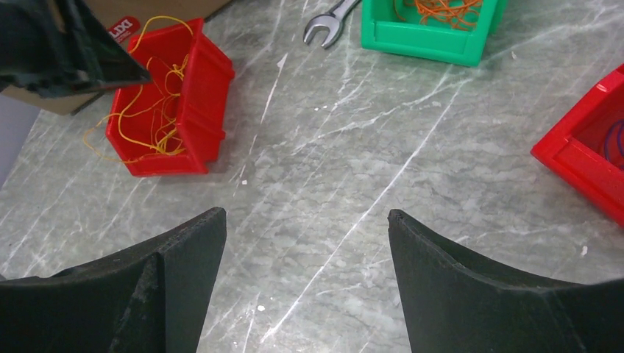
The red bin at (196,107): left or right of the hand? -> Left
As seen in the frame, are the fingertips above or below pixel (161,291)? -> Above
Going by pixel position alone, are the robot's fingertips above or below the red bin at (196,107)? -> Below
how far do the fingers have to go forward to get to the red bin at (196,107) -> Roughly 21.4 cm
